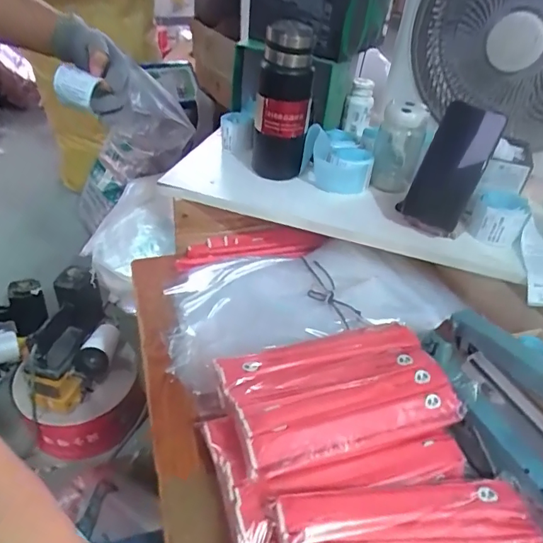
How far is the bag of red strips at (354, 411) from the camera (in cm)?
52.0
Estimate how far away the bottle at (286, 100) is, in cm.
70.7
